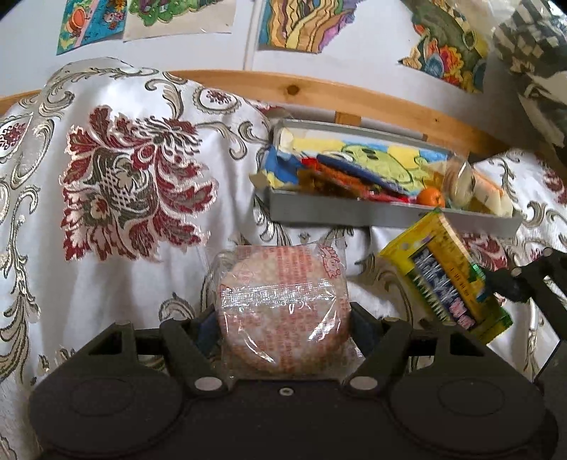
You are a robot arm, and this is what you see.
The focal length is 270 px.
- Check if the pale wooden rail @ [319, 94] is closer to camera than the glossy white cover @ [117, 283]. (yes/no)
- no
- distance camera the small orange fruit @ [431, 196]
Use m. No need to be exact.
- About 0.25 m.
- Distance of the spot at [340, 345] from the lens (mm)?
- About 126 mm from the camera.
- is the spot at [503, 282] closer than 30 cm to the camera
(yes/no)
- yes
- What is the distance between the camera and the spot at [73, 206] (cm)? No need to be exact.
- 14 cm or so.
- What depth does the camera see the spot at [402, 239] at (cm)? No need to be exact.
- Looks like 17 cm.
